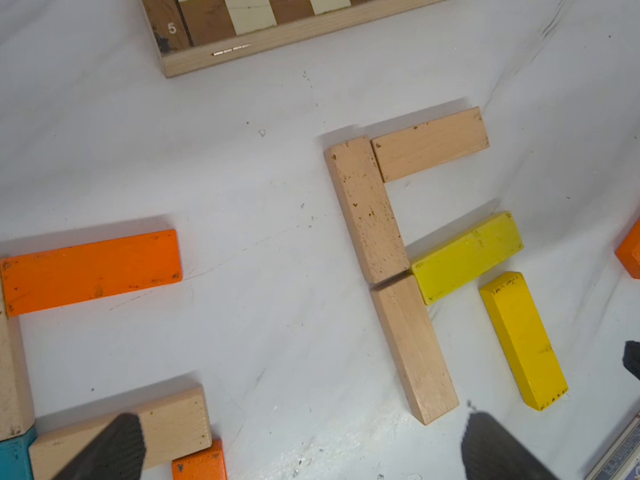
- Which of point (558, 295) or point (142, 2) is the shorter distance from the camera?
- point (142, 2)
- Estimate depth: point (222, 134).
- approx. 242 mm
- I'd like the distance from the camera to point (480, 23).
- approx. 300 mm
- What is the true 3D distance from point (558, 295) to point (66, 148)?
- approx. 362 mm
